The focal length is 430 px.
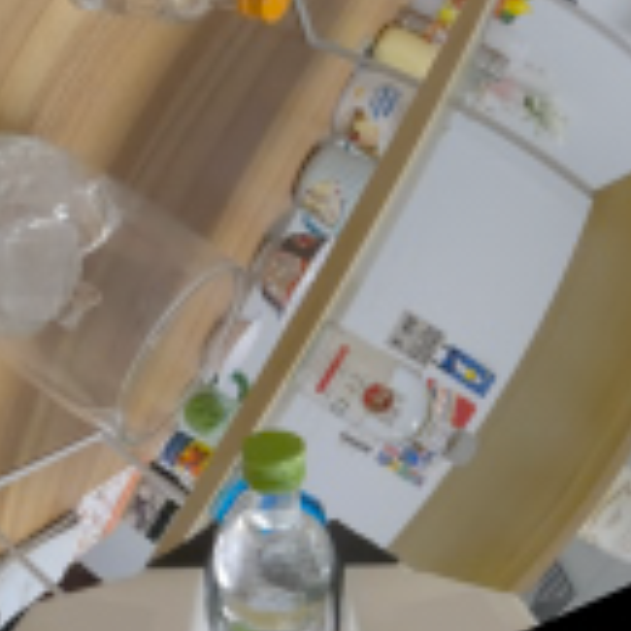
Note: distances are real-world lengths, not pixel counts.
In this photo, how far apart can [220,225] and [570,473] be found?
0.384 meters

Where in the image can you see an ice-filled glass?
[46, 274]

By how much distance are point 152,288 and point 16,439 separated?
0.275 metres

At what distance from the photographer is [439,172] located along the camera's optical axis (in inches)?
75.25

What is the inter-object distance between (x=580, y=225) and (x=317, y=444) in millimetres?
1759

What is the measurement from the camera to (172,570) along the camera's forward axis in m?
0.091

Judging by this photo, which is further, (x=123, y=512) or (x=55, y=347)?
(x=123, y=512)

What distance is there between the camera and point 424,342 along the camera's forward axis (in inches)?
77.23

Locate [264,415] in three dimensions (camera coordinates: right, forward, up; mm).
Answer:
(-22, 180, -43)

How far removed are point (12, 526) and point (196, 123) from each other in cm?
41.3

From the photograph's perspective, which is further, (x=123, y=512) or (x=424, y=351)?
(x=424, y=351)

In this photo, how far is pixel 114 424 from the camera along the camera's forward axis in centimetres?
9.6

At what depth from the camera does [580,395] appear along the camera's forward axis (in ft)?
0.724

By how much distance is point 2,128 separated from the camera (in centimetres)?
13.5

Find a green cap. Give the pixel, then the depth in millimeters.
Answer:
(274,463), 96 millimeters

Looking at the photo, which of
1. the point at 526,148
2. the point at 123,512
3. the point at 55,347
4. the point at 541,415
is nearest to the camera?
the point at 55,347

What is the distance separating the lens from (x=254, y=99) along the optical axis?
0.341 metres

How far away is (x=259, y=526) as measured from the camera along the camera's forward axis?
10.1 centimetres

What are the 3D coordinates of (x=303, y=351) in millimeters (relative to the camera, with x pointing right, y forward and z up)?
(-5, 176, -15)
